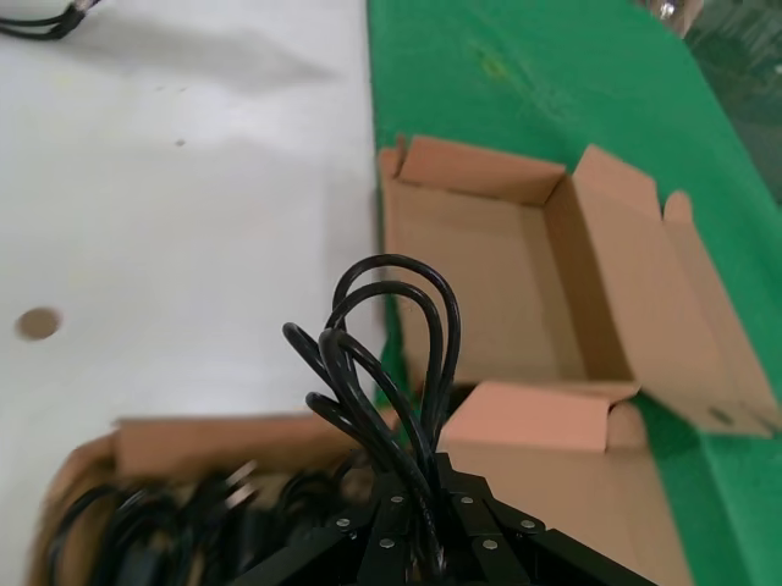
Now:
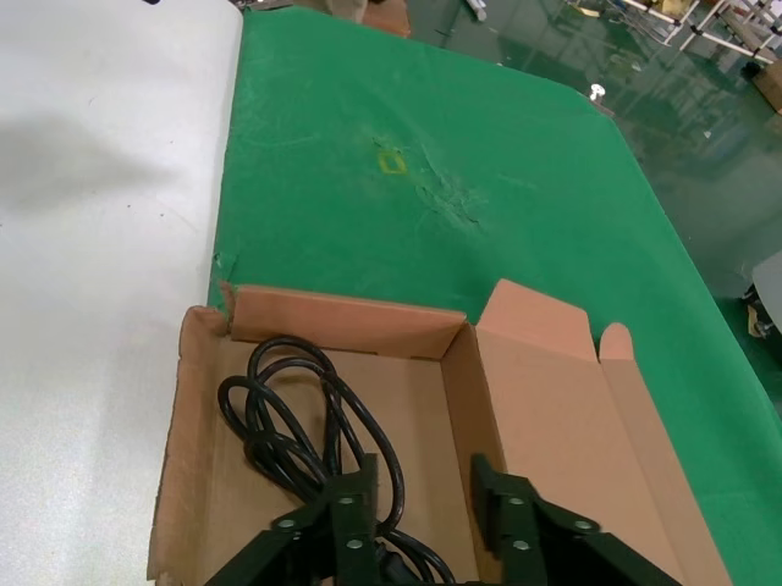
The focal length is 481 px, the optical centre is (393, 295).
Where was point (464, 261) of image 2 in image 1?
[556, 143]
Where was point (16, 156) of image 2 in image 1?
[234, 59]
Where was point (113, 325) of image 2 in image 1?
[319, 169]
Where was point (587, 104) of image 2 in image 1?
[656, 23]
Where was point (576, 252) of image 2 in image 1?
[645, 142]
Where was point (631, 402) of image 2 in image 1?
[689, 251]
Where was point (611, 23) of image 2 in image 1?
out of view
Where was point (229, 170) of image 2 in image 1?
[375, 70]
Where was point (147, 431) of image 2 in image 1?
[353, 233]
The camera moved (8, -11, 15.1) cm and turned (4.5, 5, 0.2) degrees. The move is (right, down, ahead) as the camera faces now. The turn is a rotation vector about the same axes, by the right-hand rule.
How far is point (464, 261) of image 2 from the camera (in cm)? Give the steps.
In image 1: (556, 143)
Lens distortion: small
Without the rotation = (556, 143) rotated by (-4.5, -5, -0.2) degrees = (507, 186)
Parallax in y = 186 - 261 = -75 px
Pixels from centre = 186 - 295 = -109 px
Depth = (focal length · move down - pixels from centre · move ahead) / parallax = (481 · (-11) - (-109) · 15.1) / (-75) = (-5291 - (-1645.9)) / (-75) = -3645.1 / (-75) = 48.6 cm
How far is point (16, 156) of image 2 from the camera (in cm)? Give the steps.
In image 1: (234, 59)
Lens distortion: small
Without the rotation = (234, 59) rotated by (-4.5, -5, -0.2) degrees = (192, 98)
Parallax in x = 192 - 16 = 176 px
Pixels from centre = 192 - 393 = -201 px
Depth = (focal length · move right - pixels from centre · move ahead) / parallax = (481 · 8 - (-201) · 15.1) / 176 = (3848 - (-3035.1)) / 176 = 6883.1 / 176 = 39.1 cm
